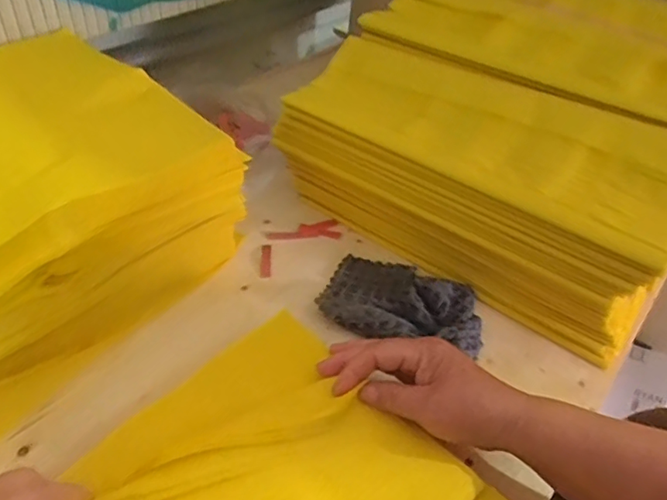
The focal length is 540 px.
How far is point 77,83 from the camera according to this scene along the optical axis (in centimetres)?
49.2

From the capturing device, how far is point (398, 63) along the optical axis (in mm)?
545

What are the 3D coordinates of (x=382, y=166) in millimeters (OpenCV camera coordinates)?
(45, -76, 497)

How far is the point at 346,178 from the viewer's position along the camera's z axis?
0.537 m

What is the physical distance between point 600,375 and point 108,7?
0.648 metres

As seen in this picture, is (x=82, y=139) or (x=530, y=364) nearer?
(x=82, y=139)

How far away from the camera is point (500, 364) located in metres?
0.481

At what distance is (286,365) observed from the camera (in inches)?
16.42

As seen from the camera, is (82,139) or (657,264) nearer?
(657,264)

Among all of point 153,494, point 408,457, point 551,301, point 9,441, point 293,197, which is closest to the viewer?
point 153,494

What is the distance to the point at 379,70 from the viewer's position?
54.7cm

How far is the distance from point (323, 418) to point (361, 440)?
0.029 metres

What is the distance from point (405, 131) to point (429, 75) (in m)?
0.077

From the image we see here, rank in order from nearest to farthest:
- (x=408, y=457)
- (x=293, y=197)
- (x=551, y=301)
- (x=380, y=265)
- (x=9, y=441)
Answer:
(x=408, y=457), (x=9, y=441), (x=551, y=301), (x=380, y=265), (x=293, y=197)

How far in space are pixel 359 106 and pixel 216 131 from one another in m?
0.138

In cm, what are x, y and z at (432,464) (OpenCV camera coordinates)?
(6.7, 14.4, 36.2)

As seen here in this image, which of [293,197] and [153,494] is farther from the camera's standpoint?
[293,197]

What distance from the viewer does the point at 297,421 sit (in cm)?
36.5

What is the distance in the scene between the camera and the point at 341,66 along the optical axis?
1.848ft

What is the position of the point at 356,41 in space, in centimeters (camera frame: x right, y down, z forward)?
(2.5, -22.4, 58.3)

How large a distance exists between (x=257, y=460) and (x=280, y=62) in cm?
84.0

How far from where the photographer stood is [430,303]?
0.495 m

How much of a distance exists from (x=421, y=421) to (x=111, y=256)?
0.868ft
